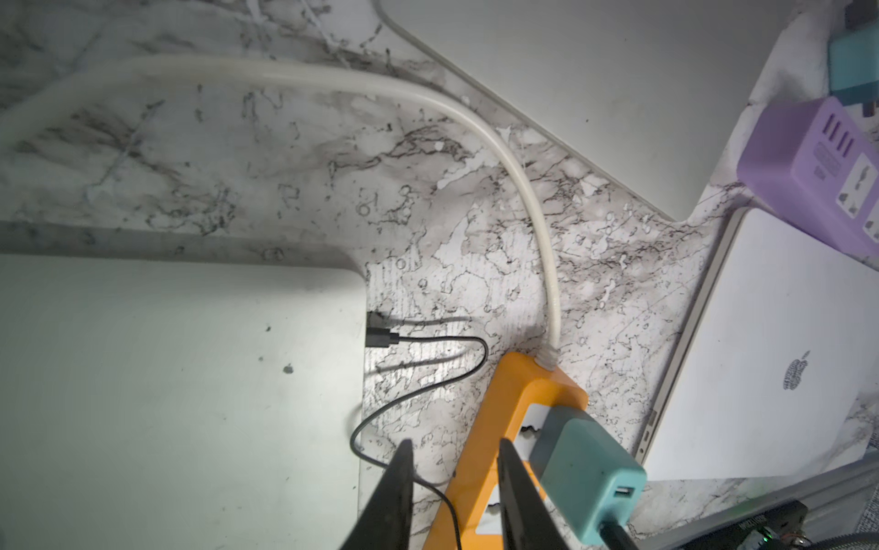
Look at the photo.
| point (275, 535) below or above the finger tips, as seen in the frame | below |
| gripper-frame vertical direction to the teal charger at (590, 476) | down |
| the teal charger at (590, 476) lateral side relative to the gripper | right |
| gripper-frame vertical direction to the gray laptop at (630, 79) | up |
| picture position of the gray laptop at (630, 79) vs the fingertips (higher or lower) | higher |
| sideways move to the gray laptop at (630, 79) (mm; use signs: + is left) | -94 |
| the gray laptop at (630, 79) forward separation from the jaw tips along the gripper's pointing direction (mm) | 123 |
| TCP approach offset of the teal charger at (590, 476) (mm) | 26 |
